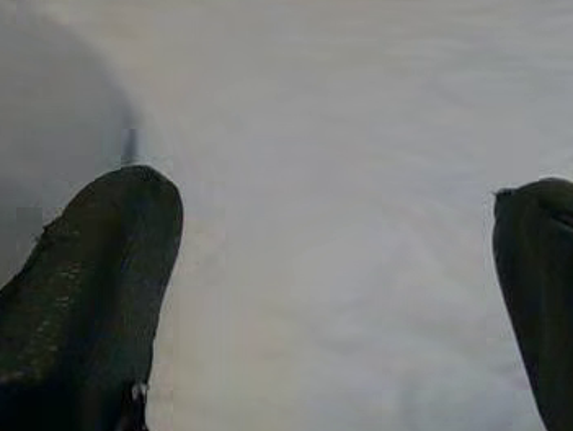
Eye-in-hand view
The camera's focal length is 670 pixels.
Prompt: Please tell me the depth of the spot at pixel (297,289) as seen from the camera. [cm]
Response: 37.9cm

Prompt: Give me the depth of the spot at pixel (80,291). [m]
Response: 0.068m

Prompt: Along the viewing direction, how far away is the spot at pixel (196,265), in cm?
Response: 40.5cm

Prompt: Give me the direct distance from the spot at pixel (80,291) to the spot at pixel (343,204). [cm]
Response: 37.3cm

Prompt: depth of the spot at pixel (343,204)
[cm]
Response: 43.6cm

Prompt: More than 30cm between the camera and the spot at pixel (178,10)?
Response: yes

